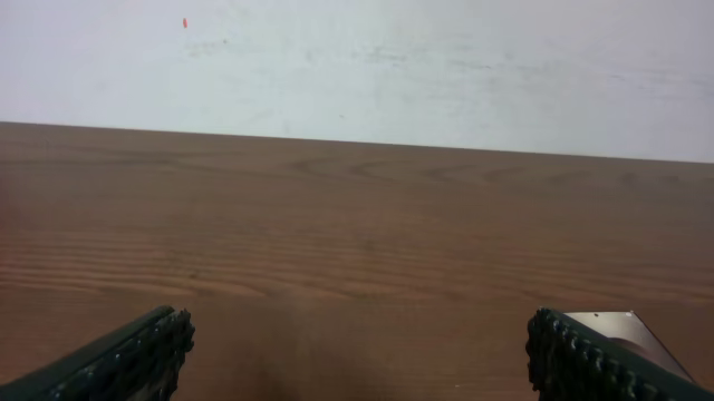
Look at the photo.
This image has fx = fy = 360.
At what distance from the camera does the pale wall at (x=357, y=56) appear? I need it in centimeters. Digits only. 55.4
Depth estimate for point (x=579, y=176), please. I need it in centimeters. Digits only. 58.6
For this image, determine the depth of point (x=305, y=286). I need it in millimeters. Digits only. 331
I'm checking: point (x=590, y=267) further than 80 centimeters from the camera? No.
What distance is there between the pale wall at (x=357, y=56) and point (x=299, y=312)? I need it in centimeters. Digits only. 40.5
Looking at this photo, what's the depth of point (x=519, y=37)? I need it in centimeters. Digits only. 55.1
